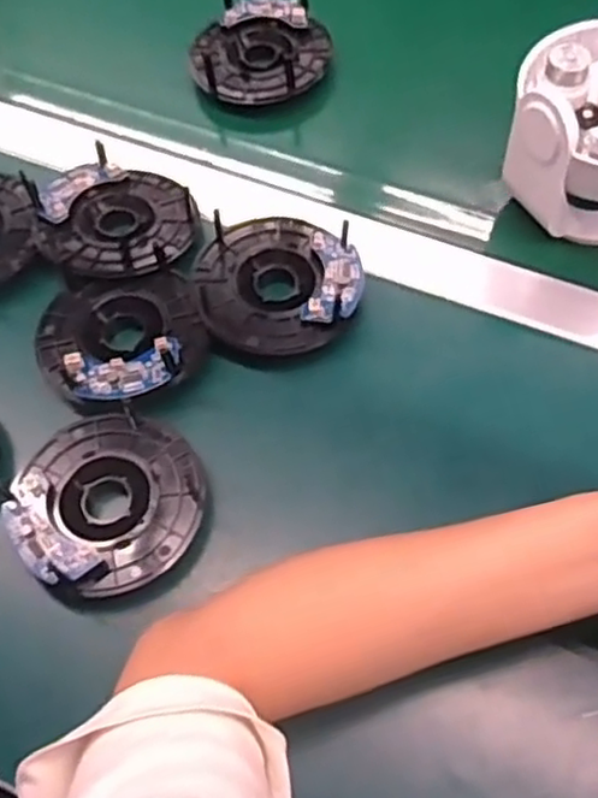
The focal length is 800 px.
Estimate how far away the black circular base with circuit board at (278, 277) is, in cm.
47.8
